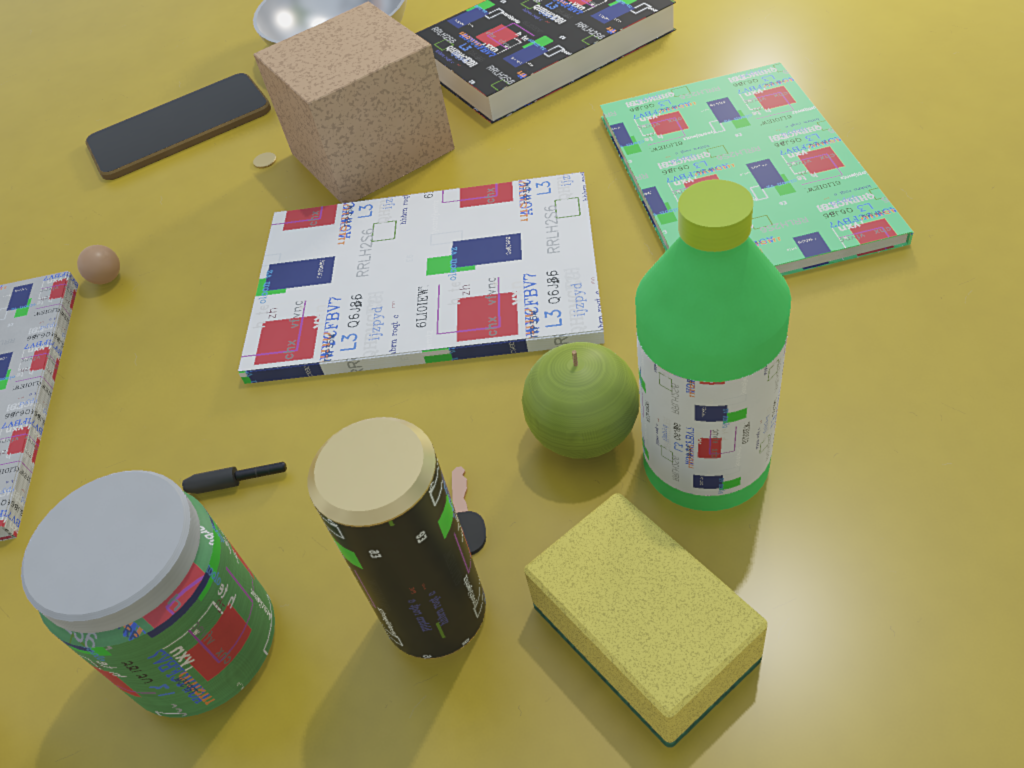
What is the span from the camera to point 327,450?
1.218ft

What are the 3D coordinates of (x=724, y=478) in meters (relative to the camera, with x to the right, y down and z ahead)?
(0.107, 0.048, 0.458)

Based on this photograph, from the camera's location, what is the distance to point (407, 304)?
1.967 ft

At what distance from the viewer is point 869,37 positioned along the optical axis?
0.74 metres

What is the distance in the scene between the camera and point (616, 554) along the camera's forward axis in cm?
42.7

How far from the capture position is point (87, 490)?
41.0 cm

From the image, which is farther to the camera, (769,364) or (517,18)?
(517,18)

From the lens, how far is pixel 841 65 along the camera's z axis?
72.4 centimetres

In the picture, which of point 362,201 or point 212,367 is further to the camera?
point 362,201

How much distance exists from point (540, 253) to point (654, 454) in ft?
0.65

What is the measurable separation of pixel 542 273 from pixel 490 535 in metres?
0.19

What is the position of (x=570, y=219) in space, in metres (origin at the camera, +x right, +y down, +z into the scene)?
(0.041, -0.115, 0.632)

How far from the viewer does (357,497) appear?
35.4 cm

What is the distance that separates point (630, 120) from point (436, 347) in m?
0.26

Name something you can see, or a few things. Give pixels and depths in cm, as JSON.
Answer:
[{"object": "coin", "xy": [264, 160], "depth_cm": 74.9}, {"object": "ball", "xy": [98, 264], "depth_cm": 65.6}]

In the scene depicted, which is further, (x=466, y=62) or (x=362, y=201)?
(x=466, y=62)

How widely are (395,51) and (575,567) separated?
416 mm

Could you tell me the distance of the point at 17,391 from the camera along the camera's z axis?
0.60 meters
